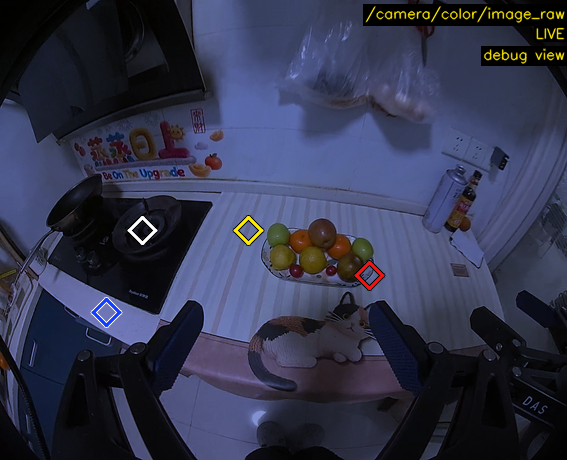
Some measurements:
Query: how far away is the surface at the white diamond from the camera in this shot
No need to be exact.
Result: 581 mm
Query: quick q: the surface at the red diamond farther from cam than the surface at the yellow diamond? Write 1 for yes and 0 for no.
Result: 0
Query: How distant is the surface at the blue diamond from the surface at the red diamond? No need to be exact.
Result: 695 mm
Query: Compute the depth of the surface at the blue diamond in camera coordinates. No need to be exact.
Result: 414 mm
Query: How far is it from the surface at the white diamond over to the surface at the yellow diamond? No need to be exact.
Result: 349 mm
